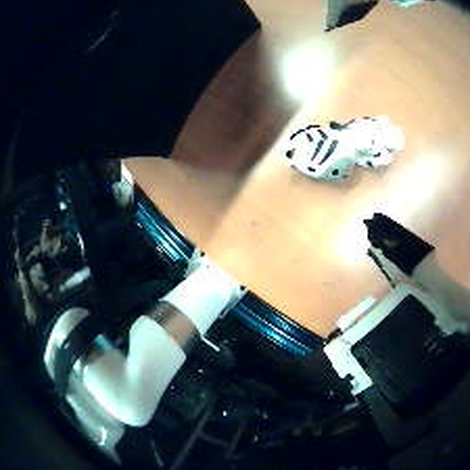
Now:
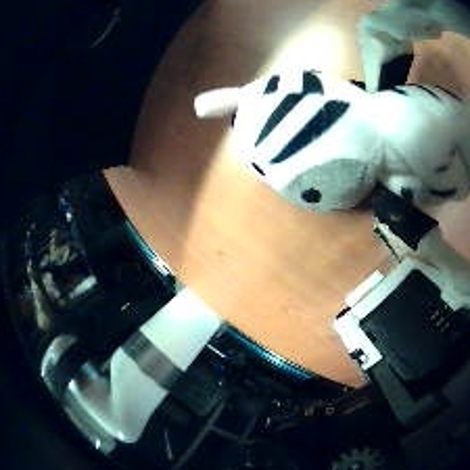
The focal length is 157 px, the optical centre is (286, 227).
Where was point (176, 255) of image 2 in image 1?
[211, 231]
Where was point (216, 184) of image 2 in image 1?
[258, 175]
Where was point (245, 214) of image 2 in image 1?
[277, 193]
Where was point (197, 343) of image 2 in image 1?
[215, 312]
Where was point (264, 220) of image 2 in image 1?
[289, 197]
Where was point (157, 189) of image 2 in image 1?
[201, 177]
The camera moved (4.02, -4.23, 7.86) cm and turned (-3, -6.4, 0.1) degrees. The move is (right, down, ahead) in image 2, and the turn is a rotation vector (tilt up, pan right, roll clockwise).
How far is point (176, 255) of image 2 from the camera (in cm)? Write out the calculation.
In image 1: (211, 231)
Lens distortion: too large to triangulate
Depth ≈ 17.0 cm
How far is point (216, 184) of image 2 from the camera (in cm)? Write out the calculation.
In image 1: (258, 175)
Lens distortion: too large to triangulate
Depth ≈ 11.2 cm
